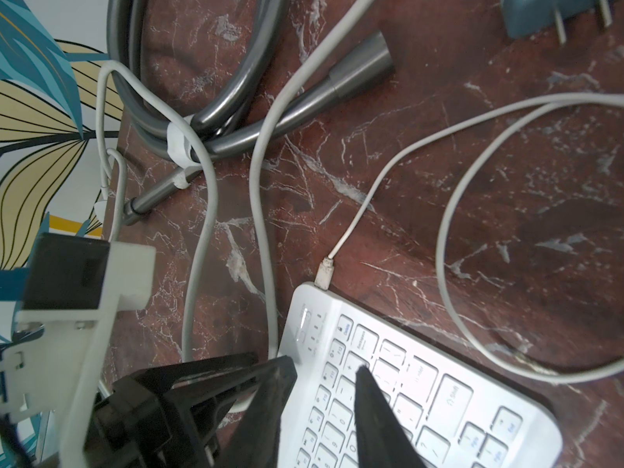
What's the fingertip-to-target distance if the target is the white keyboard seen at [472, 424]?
98 mm
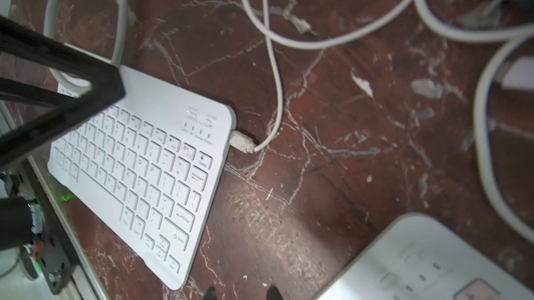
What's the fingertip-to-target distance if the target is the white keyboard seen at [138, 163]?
153 mm
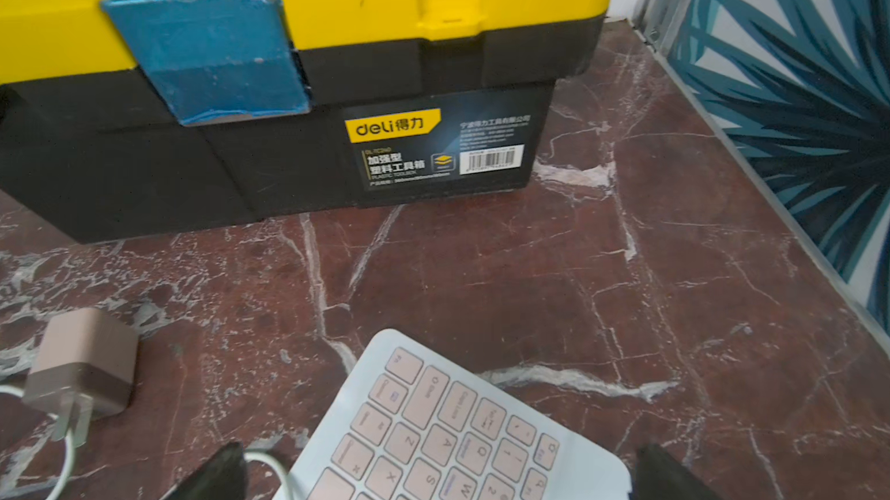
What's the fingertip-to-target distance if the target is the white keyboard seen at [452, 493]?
113 mm
